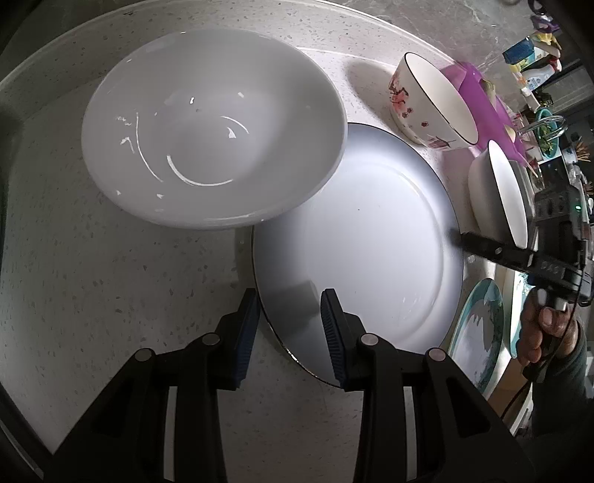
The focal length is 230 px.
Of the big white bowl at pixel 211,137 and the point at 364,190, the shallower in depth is the big white bowl at pixel 211,137.
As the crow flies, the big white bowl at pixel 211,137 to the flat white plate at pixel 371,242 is 11 centimeters.
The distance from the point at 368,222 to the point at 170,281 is 12 centimeters.
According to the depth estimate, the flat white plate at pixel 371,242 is 14 centimeters from the camera.
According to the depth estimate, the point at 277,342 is 11 centimeters from the camera.
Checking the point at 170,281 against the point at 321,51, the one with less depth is the point at 170,281.
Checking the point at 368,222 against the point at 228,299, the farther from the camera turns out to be the point at 368,222.
